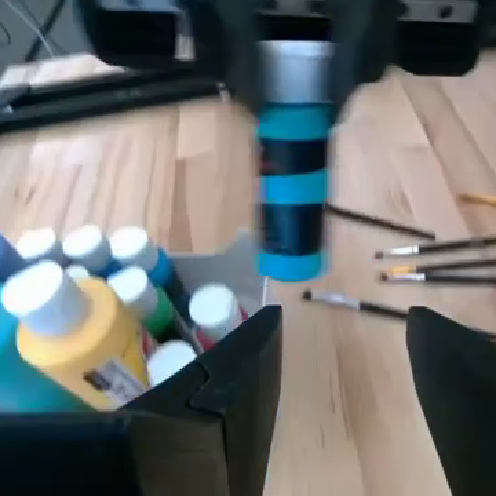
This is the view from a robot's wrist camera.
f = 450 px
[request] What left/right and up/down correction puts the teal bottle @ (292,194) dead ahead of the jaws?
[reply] Left 1.6 cm, up 1.5 cm
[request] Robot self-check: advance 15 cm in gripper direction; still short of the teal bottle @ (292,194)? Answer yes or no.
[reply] No
